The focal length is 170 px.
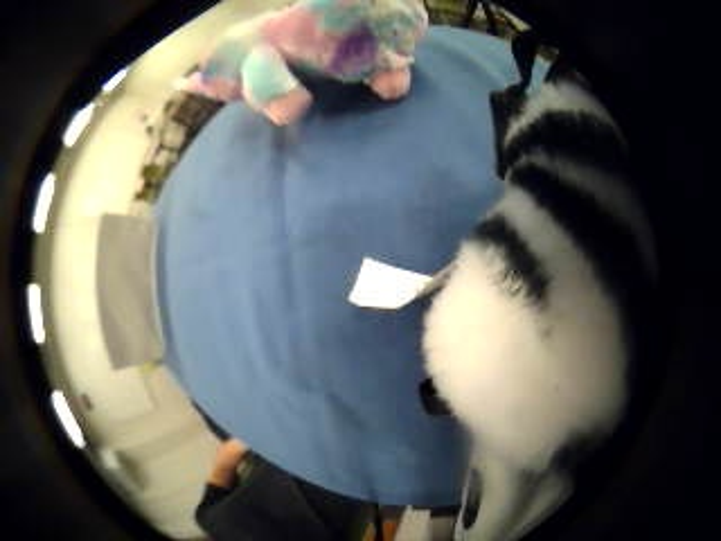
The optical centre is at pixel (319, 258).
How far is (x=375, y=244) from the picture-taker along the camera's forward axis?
0.320 ft

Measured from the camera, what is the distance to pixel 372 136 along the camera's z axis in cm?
10.0

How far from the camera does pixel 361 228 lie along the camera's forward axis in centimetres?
10.1

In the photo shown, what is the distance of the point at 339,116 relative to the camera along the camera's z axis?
4.34 inches

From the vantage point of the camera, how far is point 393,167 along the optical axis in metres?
0.094

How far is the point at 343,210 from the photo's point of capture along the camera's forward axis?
0.346 ft
